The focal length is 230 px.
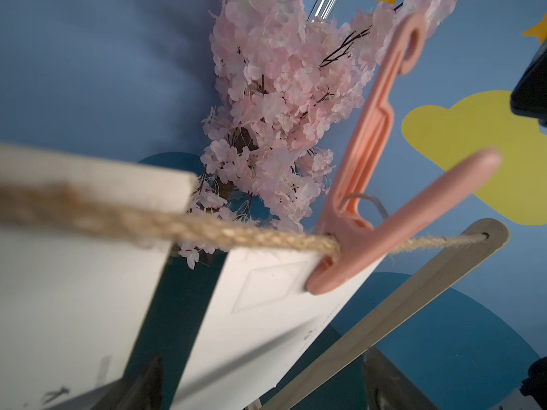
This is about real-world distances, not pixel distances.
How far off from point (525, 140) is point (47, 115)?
2.772ft

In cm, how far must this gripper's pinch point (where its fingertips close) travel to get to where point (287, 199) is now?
23.3

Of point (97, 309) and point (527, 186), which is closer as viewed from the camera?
point (97, 309)

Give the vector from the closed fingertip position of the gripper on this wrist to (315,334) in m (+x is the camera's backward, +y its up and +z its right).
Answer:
(-0.044, -0.018, 0.029)

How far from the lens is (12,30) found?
26.5 centimetres

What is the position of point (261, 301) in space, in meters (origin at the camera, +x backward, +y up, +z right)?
(-0.074, -0.030, -0.004)

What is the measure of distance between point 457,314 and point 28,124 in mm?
935

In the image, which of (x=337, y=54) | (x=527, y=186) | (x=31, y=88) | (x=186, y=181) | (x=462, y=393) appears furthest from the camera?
(x=462, y=393)

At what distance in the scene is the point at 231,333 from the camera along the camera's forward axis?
76 mm

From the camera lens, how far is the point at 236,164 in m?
0.43

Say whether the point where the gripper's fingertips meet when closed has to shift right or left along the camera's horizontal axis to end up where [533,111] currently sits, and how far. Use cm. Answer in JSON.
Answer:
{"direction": "right", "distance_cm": 13.3}

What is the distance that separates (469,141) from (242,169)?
1.616ft

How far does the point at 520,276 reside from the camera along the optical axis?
0.52m

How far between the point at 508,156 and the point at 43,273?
0.70 meters

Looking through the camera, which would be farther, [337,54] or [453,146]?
[453,146]

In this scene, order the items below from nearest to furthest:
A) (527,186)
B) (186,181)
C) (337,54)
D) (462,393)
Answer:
(186,181), (337,54), (527,186), (462,393)

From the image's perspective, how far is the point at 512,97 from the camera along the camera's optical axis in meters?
0.13

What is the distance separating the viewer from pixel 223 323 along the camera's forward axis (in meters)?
0.07

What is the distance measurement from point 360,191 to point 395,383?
0.188ft

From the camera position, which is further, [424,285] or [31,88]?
[31,88]

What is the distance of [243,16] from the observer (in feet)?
0.80

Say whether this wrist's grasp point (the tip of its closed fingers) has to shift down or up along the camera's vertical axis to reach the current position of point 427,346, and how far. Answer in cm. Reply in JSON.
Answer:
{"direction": "down", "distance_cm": 30.6}

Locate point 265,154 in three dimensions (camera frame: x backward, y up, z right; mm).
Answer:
(-436, 87, -16)

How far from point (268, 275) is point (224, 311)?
0.053ft

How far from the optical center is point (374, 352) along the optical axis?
0.09 metres

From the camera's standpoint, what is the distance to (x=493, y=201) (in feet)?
1.69

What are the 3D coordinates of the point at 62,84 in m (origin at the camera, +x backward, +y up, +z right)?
(-0.323, 0.161, -0.302)
